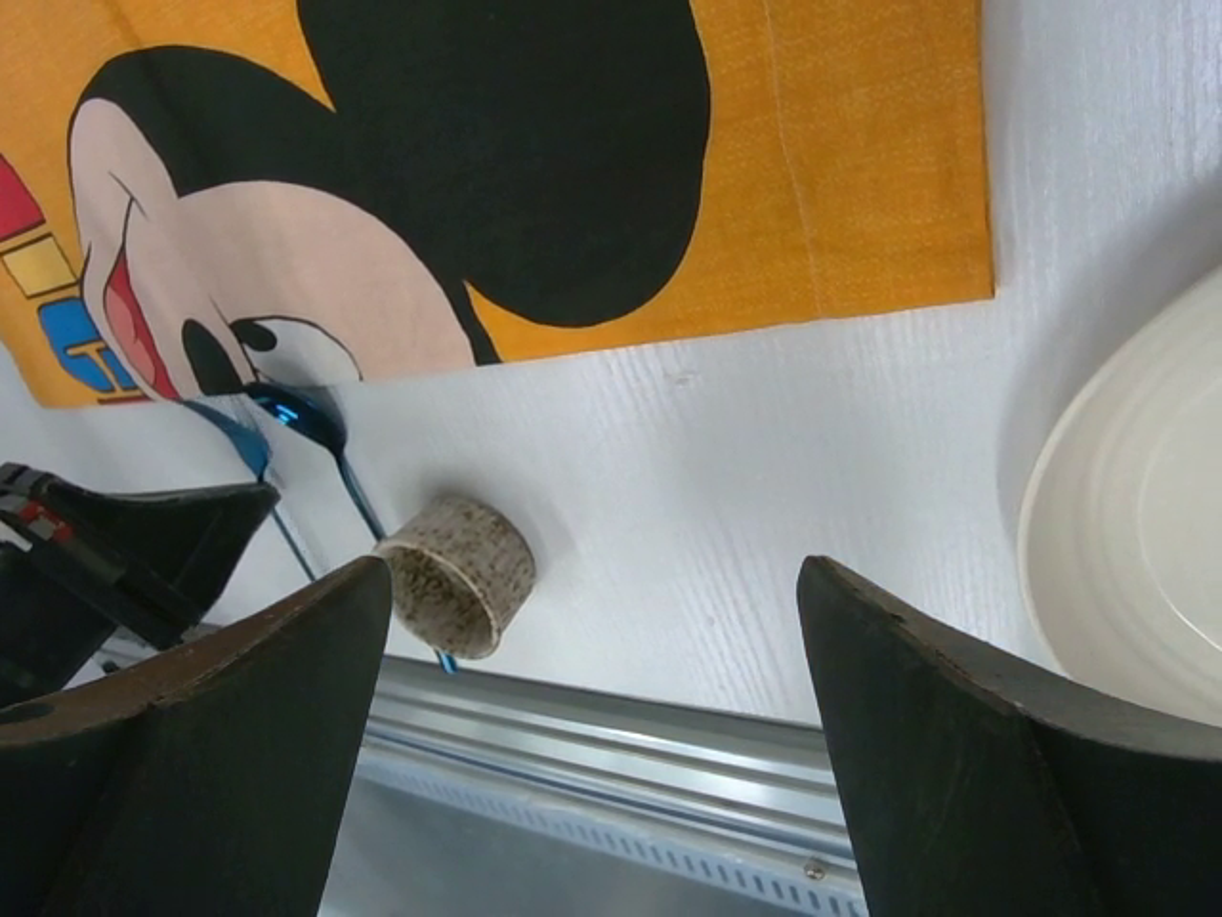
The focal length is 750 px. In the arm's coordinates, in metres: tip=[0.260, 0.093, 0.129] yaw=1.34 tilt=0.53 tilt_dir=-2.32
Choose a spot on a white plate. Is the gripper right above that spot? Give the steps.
White plate: at (1121, 507)
Spot straight below the gripper: (766, 339)
Offset right in the image ≈ 0.108 m
Offset up in the image ≈ -0.025 m
Image right, in the arm's axes = (cos(yaw), sin(yaw)) = (cos(1.34), sin(1.34)) = (0.229, 0.973)
Image up, in the arm's axes = (-sin(yaw), cos(yaw)) = (-0.973, 0.229)
Move = offset right × image right + offset up × image up = 0.108 × (0.229, 0.973) + (-0.025) × (-0.973, 0.229) = (0.049, 0.099) m
Target = tip + move = (0.260, 0.093) + (0.049, 0.099) = (0.309, 0.192) m
Distance to move = √(0.049² + 0.099²) = 0.110 m
Lined up (within 0.02 m)? 0.110 ≥ 0.02, so no
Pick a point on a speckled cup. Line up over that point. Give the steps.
Speckled cup: at (461, 562)
Spot straight below the gripper: (766, 339)
Offset right in the image ≈ -0.108 m
Offset up in the image ≈ -0.116 m
Image right, in the arm's axes = (cos(yaw), sin(yaw)) = (cos(1.34), sin(1.34)) = (0.229, 0.973)
Image up, in the arm's axes = (-sin(yaw), cos(yaw)) = (-0.973, 0.229)
Move = offset right × image right + offset up × image up = -0.108 × (0.229, 0.973) + (-0.116) × (-0.973, 0.229) = (0.088, -0.132) m
Target = tip + move = (0.260, 0.093) + (0.088, -0.132) = (0.348, -0.039) m
Distance to move = √(0.088² + (-0.132)²) = 0.159 m
Lined up before the move (within 0.02 m)? 0.159 ≥ 0.02, so no
